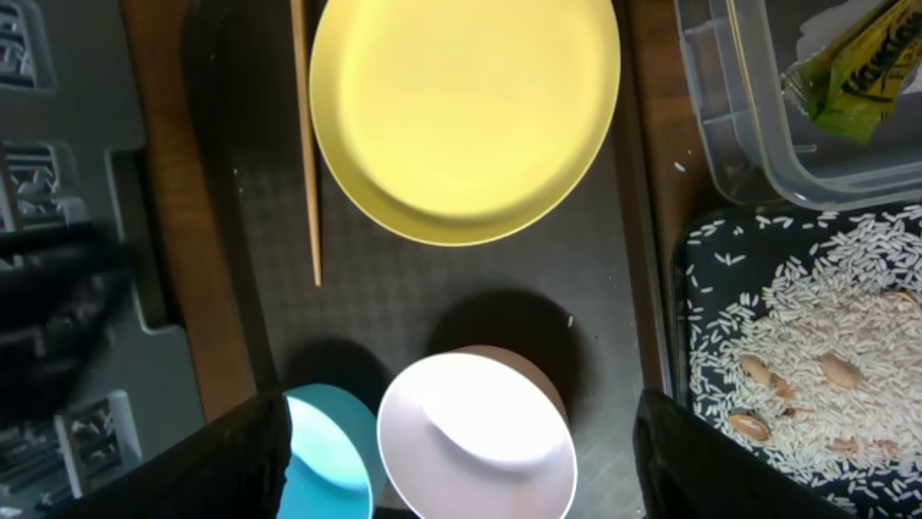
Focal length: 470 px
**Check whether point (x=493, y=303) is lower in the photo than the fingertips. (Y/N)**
N.

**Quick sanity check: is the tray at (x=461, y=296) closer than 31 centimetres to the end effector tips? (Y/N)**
Y.

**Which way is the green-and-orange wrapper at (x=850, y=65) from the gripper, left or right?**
For the green-and-orange wrapper at (x=850, y=65), it's right.

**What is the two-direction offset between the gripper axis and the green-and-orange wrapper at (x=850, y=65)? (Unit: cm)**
You'd move 15.0 centimetres to the right and 6.4 centimetres up.

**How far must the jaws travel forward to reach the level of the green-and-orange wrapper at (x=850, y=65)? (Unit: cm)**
Close to 12.1 centimetres.

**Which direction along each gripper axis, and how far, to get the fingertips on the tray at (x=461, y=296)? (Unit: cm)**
Using the gripper's own axes, the move from the fingertips to the tray at (x=461, y=296) is 0.2 centimetres to the right, 7.6 centimetres down and 19.1 centimetres forward.

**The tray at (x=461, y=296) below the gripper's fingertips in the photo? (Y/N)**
N.

